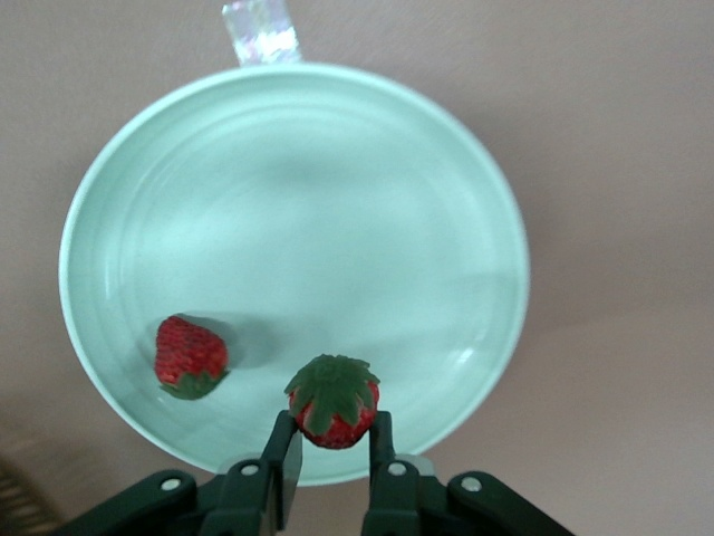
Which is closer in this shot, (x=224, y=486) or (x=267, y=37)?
(x=224, y=486)

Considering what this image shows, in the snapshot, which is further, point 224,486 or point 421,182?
point 421,182

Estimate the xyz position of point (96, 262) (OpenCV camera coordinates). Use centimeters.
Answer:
(-10.8, -0.4, 17.6)

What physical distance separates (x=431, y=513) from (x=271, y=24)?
0.18 m

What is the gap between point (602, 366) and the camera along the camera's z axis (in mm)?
249

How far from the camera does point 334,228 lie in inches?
7.74

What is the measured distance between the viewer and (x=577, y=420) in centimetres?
26.2

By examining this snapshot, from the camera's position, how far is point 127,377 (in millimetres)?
195

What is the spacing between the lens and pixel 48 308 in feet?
0.66

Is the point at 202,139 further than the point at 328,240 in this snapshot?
No

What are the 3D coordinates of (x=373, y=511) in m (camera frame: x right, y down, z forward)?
(0.003, 0.051, 0.093)

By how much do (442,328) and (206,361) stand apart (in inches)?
4.44

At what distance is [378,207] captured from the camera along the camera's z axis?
0.20 meters

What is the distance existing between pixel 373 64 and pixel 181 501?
0.17m

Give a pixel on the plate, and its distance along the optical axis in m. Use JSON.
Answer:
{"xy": [336, 201], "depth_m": 0.192}

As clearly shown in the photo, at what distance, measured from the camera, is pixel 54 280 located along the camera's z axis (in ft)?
0.65

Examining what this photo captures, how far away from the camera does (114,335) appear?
0.619ft

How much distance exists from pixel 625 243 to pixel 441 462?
0.532ft
